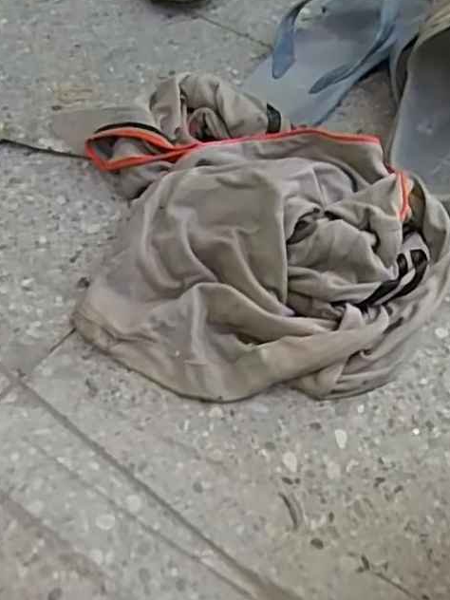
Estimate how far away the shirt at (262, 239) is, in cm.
47.9
